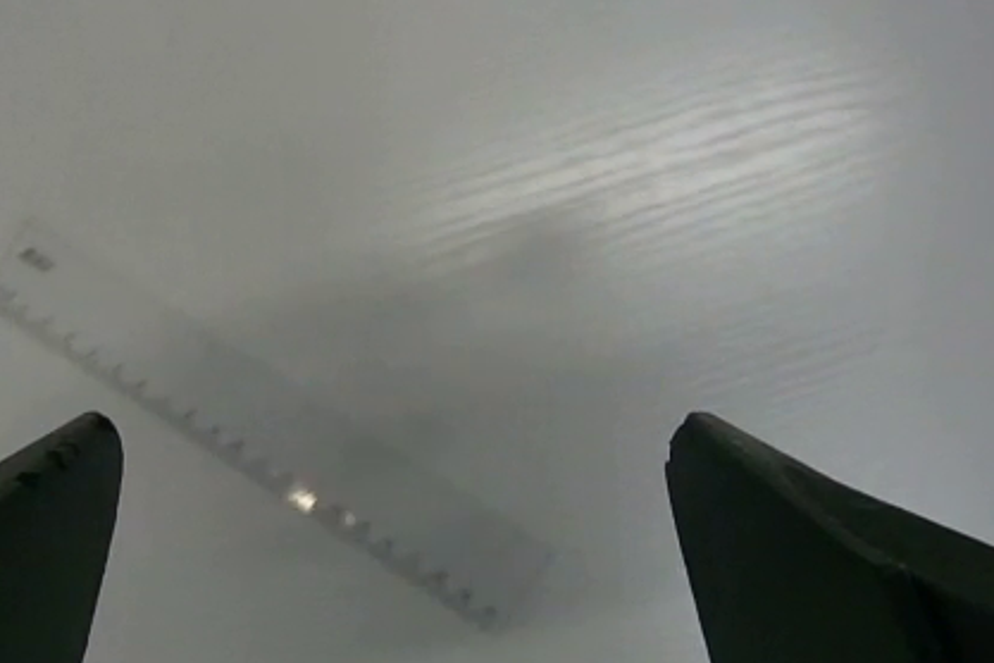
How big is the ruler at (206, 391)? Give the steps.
Physical span: about 20.9 cm
Endpoints: (2, 262), (527, 595)
Apparent span = sqrt((527 - 2)^2 + (595 - 262)^2) = 622 px
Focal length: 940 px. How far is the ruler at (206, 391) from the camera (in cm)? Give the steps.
Depth = focal length * physical span / apparent span = 940 * 20.9 / 622 = 31.6 cm
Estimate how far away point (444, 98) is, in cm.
29.9
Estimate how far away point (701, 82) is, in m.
0.29
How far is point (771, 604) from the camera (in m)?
0.11
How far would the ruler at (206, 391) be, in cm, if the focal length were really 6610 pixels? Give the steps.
Depth = focal length * physical span / apparent span = 6610 * 20.9 / 622 = 222.1 cm
